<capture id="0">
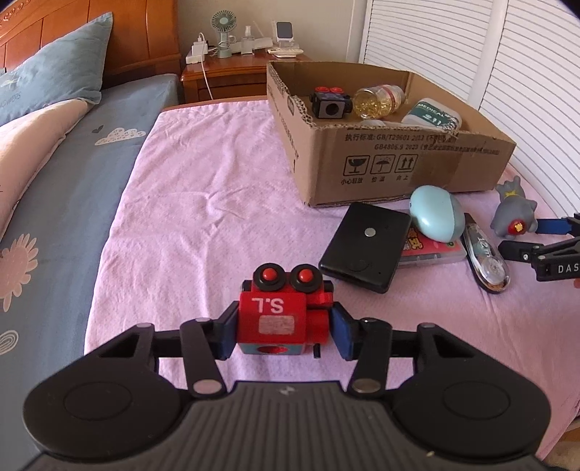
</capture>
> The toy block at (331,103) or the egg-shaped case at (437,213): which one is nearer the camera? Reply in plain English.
The egg-shaped case is closest.
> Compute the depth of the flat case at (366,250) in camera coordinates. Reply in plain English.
Looks like 0.18 m.
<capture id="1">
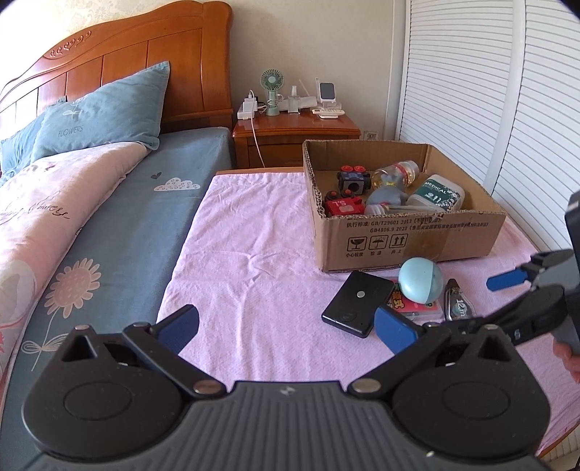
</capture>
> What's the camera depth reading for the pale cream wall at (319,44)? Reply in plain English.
I'd estimate 1.01 m.
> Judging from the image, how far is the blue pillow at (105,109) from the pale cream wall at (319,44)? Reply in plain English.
About 0.97 m.
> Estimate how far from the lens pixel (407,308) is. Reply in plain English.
Roughly 0.25 m from the viewpoint.
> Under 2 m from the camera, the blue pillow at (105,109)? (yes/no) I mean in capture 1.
yes
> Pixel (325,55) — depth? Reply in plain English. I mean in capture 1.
It's 1.05 m away.
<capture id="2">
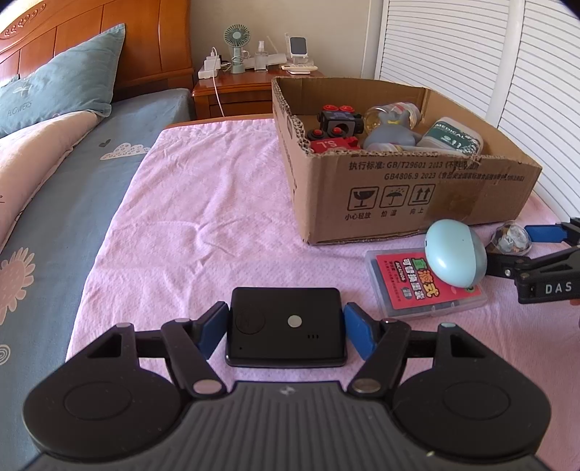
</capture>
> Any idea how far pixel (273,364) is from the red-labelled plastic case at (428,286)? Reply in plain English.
Straight line: 0.11 m.
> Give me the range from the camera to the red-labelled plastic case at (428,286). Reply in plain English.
It's roughly 0.16 m from the lens.
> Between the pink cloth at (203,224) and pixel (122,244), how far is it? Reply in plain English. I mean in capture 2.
approx 0.07 m
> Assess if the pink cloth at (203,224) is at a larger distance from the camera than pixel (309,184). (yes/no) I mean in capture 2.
yes
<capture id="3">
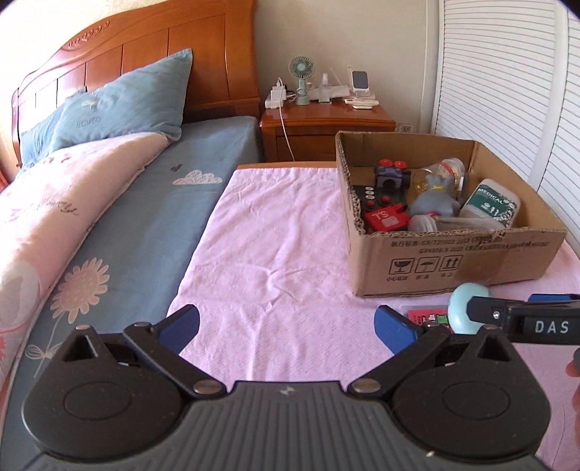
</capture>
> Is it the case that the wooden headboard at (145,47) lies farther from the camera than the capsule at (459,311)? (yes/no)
yes
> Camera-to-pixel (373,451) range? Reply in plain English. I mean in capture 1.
0.04 m.
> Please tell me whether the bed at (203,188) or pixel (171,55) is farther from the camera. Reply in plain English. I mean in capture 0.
Pixel (171,55) is the farther one.
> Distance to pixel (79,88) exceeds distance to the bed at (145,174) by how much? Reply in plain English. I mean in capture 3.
Pixel (79,88) is 0.22 m farther back.
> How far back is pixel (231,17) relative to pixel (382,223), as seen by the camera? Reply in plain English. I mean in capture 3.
By about 0.52 m.
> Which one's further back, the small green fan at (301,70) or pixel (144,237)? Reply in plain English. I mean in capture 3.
The small green fan at (301,70), it's more distant.
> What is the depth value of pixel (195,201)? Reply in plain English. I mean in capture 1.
It's about 0.60 m away.
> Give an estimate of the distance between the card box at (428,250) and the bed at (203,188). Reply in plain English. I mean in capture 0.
Approximately 0.20 m.
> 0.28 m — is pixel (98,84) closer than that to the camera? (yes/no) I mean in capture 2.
no
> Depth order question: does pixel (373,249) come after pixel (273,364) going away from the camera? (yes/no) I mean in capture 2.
yes
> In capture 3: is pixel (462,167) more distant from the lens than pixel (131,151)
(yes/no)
no
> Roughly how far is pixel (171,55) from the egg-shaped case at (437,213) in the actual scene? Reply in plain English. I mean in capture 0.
1.04 m
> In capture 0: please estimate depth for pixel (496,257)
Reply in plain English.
Its depth is about 0.19 m.
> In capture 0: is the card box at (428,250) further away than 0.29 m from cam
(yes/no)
no
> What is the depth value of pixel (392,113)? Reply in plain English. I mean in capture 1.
1.23 m.
